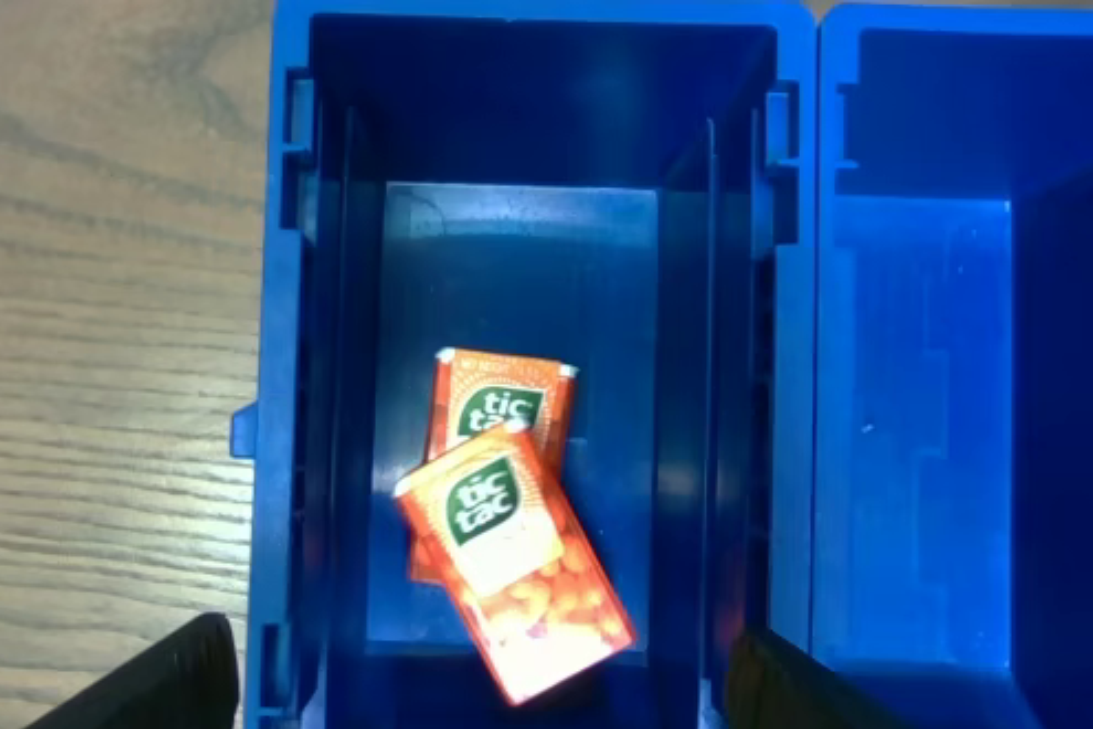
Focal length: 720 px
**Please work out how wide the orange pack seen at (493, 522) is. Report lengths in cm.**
The orange pack seen at (493, 522): about 3.3 cm.

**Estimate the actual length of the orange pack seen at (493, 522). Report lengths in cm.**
5.7 cm or so.

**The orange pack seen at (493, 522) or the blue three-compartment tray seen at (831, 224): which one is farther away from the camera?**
Farther: the orange pack

